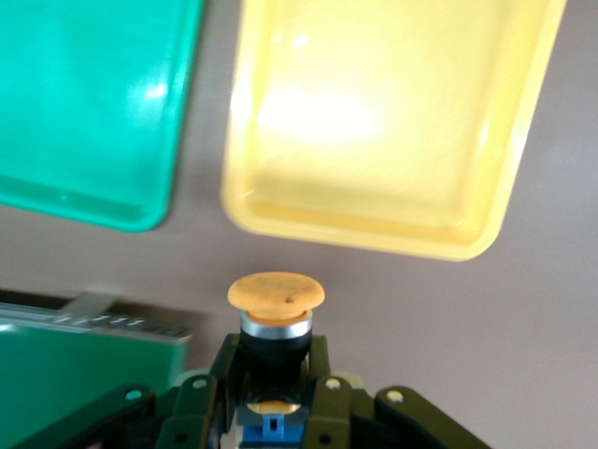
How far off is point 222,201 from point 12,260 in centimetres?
21.4

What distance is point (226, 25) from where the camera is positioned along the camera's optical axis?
12.43 inches

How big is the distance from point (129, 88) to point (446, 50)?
0.29 m

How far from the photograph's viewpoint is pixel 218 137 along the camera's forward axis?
1.104 feet

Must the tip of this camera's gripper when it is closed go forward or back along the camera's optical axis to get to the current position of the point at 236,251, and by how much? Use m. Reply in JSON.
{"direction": "forward", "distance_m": 0.199}

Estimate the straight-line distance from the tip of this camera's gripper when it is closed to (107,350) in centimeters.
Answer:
21.1

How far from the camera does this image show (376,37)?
0.32 meters

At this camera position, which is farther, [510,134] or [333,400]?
[510,134]

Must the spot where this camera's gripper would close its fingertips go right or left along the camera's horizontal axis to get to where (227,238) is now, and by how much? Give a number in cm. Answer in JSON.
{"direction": "left", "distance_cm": 6.2}

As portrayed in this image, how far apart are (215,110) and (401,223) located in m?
0.21

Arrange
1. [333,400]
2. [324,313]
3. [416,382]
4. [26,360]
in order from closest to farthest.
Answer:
[333,400] → [26,360] → [324,313] → [416,382]

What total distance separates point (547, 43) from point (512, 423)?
0.42 m

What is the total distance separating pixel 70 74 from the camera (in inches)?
12.43

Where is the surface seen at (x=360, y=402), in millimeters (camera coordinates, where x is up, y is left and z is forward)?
(-56, -19, 114)

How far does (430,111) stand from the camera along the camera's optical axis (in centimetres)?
34.3

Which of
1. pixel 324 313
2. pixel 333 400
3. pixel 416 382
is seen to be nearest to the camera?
pixel 333 400

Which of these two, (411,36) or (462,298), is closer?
(411,36)

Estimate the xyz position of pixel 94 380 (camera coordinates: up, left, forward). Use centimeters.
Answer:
(-13.2, 17.7, 30.7)

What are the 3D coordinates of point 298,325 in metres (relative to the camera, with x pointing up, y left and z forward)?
(-0.038, 0.001, 0.140)

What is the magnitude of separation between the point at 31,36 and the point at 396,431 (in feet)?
1.30

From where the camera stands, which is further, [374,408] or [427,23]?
[427,23]

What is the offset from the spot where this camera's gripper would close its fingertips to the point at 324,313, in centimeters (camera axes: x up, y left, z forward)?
(-3.3, -3.5, 22.0)

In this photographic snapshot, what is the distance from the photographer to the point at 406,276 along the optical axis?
38.0 cm

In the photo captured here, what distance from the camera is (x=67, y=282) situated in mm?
358

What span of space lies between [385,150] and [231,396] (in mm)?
275

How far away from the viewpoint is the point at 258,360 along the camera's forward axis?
0.14 meters

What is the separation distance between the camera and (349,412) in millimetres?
103
